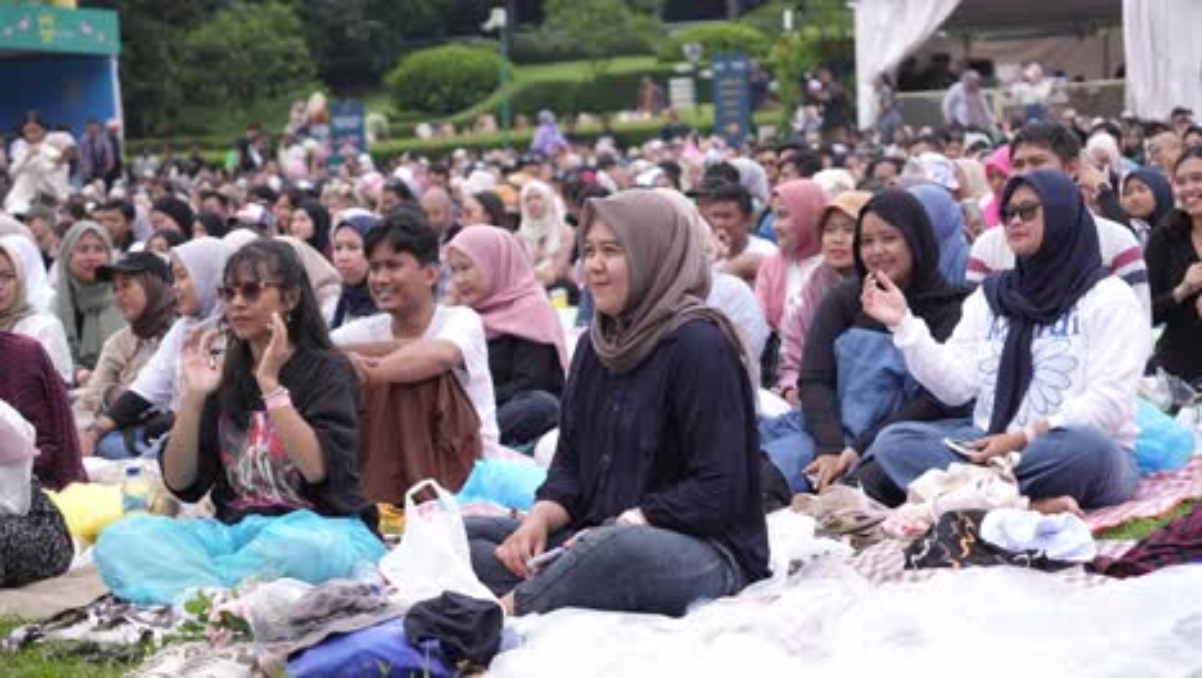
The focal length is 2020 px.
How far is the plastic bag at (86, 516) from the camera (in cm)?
691.0
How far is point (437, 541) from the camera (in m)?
4.89
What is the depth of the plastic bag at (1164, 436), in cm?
683.6
